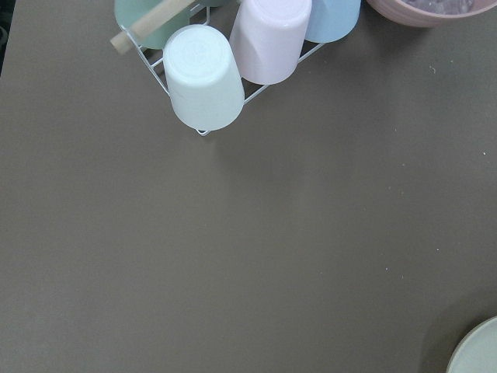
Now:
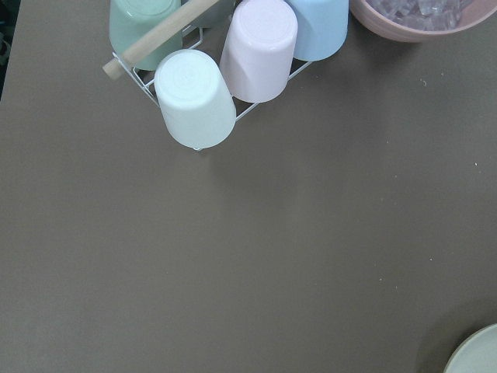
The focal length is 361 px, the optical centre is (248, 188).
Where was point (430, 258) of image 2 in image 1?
[436, 248]
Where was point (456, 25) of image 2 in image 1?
[468, 10]
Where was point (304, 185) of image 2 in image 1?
[311, 172]
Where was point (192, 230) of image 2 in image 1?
[196, 216]
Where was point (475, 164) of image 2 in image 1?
[484, 153]
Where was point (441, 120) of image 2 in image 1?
[450, 108]
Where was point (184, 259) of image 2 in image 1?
[187, 245]
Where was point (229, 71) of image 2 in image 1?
[238, 51]
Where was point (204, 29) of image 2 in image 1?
[212, 9]
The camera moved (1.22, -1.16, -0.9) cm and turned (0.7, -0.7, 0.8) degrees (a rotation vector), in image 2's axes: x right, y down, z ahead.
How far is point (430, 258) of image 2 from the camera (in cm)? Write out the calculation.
In image 1: (436, 248)
Lens distortion: small
With the camera's turn undone = (436, 248) rotated by (-0.7, 0.7, -0.8) degrees = (443, 250)
Parallax in x = 443 - 430 = 13 px
Pixels from centre = 443 - 248 = 195 px
Depth = (focal length * move right - pixels from centre * move ahead) / parallax = (361 * 1.22 - 195 * (-0.9)) / 13 = (440.42 - (-175.5)) / 13 = 615.92 / 13 = 47.4 cm
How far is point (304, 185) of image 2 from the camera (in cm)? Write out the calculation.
In image 1: (311, 172)
Lens distortion: small
With the camera's turn undone = (311, 172) rotated by (-0.7, 0.7, -0.8) degrees = (315, 175)
Parallax in x = 315 - 304 = 11 px
Pixels from centre = 315 - 248 = 67 px
Depth = (focal length * move right - pixels from centre * move ahead) / parallax = (361 * 1.22 - 67 * (-0.9)) / 11 = (440.42 - (-60.3)) / 11 = 500.72 / 11 = 45.5 cm
